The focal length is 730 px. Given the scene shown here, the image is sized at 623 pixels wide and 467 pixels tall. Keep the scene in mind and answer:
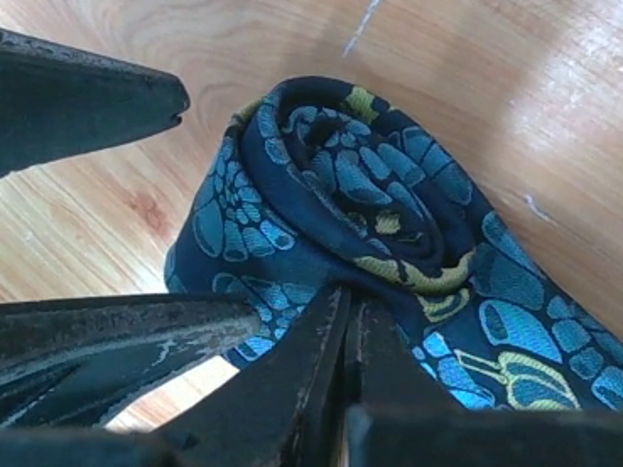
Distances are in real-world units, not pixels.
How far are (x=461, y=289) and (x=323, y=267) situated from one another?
3.0 cm

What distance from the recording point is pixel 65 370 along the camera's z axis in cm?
12.1

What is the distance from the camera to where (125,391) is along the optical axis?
0.143 meters

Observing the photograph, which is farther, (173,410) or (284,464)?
(173,410)

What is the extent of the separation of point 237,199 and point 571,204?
6.8 cm

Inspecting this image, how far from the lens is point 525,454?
32mm

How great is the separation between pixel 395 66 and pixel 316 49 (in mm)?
22

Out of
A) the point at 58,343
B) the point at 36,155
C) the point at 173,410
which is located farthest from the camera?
the point at 173,410

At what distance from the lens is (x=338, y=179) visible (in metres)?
0.145

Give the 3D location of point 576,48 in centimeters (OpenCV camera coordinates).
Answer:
(5.0, -3.5, 13.2)

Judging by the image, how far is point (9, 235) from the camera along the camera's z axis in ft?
0.954

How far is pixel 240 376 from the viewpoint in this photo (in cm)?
9.7

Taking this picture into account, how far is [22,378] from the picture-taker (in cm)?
11.8

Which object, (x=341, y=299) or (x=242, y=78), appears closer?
(x=341, y=299)

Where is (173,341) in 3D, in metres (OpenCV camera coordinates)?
(-0.024, 0.019, 0.132)

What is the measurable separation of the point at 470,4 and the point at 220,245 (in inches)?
2.74

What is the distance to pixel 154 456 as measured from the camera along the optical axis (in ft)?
0.124

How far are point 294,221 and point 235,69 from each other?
0.215 ft

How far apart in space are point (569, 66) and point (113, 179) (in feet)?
0.501

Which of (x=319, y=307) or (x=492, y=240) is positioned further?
(x=492, y=240)

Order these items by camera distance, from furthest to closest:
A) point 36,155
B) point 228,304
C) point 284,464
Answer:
point 36,155, point 228,304, point 284,464

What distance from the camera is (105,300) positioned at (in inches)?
4.93

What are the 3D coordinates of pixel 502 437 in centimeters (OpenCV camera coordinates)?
(0.9, 0.9, 3.3)
